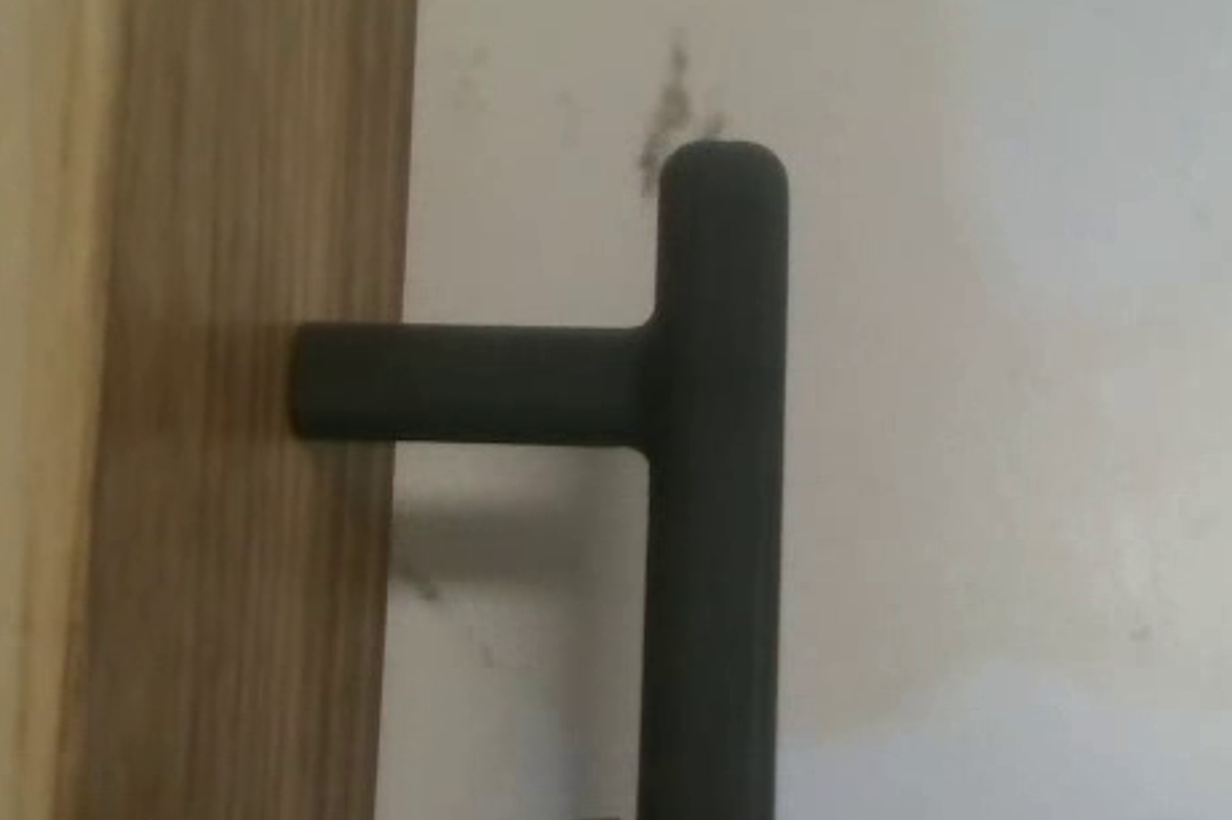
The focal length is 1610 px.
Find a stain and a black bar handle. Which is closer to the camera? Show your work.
Stain: pixel (677, 121), depth ≈ 25.4 cm
Black bar handle: pixel (682, 388), depth ≈ 15.9 cm
Comparison: 15.9 < 25.4
Closer to the camera: black bar handle
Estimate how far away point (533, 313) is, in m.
0.25
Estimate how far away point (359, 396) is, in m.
0.17
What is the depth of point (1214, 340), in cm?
24.6
